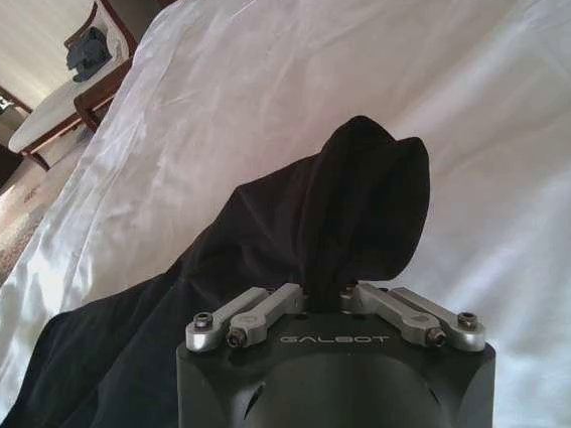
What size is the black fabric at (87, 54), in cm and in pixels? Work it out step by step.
Physical size ≈ 29.0 cm
Edges: (74, 41), (99, 67)
Size in the image = √((99 - 74)² + (67 - 41)²) = 36 px
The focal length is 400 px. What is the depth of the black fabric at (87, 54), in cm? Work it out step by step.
Depth = focal length · physical size / size in the image = 400 · 29.0 / 36 = 322.2 cm
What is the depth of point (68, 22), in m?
3.399
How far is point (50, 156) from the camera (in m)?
3.739
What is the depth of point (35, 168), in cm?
389.7
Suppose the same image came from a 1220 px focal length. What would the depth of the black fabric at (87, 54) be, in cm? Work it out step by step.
Depth = focal length · physical size / size in the image = 1220 · 29.0 / 36 = 982.8 cm
